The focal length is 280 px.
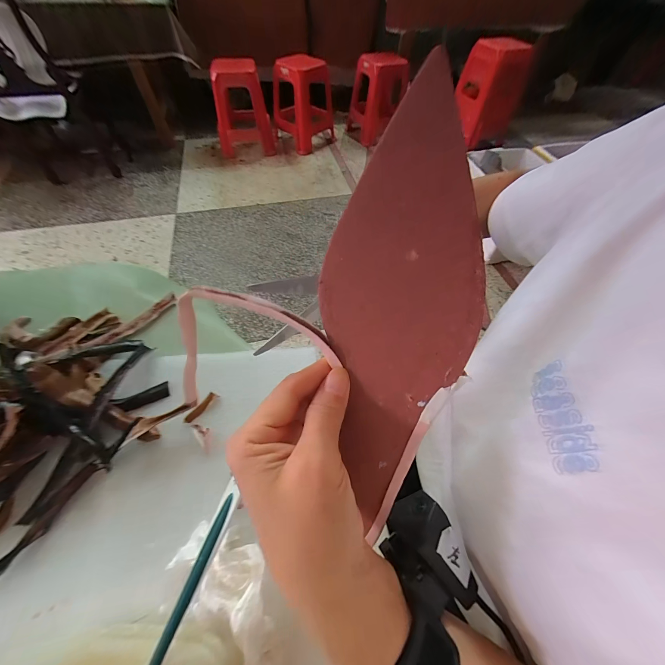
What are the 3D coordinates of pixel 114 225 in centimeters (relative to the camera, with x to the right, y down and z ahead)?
(-117.8, -58.0, 150.8)

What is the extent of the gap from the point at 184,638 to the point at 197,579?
1.66 inches

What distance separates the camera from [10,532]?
0.681ft

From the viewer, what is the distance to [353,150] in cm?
202.5

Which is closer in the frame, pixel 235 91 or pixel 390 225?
pixel 390 225

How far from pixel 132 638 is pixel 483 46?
2819 mm

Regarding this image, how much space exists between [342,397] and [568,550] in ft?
0.422

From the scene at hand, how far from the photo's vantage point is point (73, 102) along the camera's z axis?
1.595 meters

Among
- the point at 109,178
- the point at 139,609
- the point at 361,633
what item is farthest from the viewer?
the point at 109,178

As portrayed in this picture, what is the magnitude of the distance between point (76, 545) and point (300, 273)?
4.179ft

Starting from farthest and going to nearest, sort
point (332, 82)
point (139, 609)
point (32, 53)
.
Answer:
point (332, 82) > point (32, 53) > point (139, 609)

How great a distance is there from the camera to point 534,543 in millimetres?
146

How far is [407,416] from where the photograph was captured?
0.520ft

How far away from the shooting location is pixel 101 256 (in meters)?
1.400

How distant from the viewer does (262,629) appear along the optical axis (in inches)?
6.69

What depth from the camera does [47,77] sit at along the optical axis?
141.8 centimetres

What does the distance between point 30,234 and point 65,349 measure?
5.895ft

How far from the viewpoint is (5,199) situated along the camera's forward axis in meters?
1.578

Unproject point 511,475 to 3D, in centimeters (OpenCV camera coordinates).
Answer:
(10.7, 8.6, 16.7)

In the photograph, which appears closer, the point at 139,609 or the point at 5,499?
the point at 139,609

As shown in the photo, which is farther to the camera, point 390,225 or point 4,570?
point 4,570

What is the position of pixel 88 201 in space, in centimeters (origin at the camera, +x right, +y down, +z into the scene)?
(-137.3, -73.9, 157.4)

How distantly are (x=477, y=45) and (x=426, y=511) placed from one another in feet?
9.032
